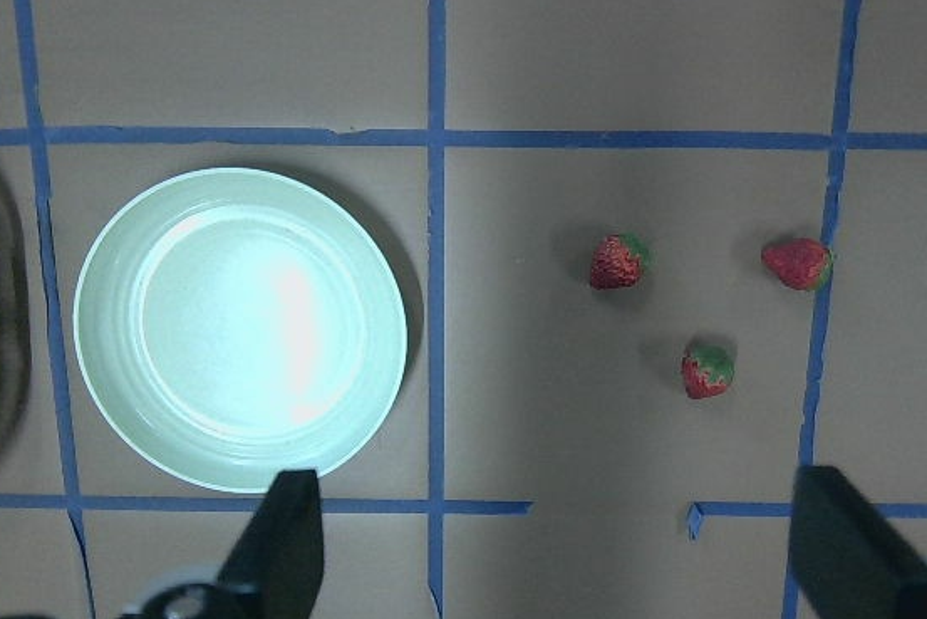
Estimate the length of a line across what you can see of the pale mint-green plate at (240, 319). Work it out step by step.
True size: about 19.7 cm
Edge pixels: (83, 371), (395, 284)
Size in pixels = sqrt((395 - 83)^2 + (371 - 284)^2) = 324 px
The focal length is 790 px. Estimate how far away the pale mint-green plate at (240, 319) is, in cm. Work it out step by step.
Depth = focal length * true size / size in pixels = 790 * 19.7 / 324 = 48.0 cm
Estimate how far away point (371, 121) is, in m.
0.46
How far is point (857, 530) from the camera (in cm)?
11.9
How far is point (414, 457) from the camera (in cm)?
50.6
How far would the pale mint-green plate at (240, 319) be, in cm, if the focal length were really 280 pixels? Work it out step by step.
Depth = focal length * true size / size in pixels = 280 * 19.7 / 324 = 17.0 cm
